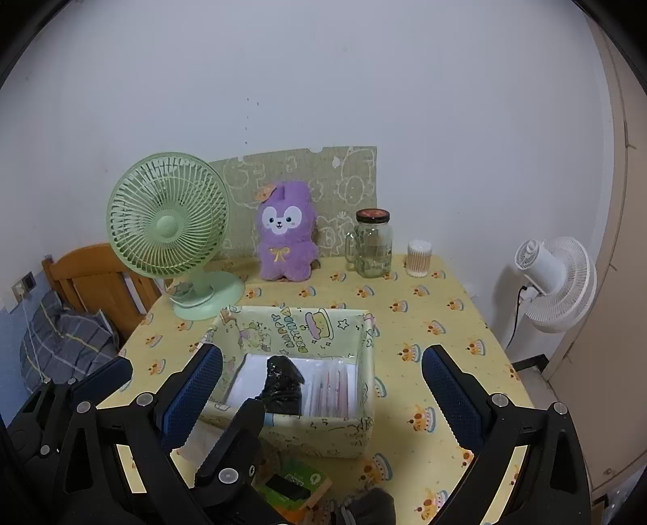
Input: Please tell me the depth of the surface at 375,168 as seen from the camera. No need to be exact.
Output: About 0.54m from the camera.
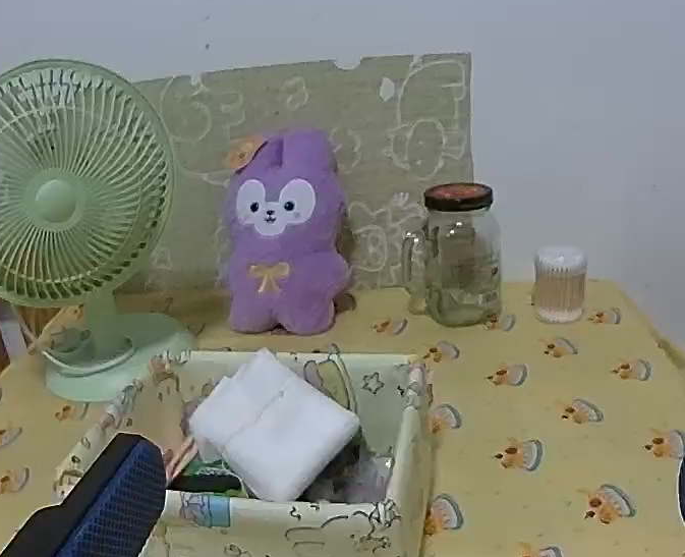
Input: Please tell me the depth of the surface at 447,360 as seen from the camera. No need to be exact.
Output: About 0.60m from the camera.
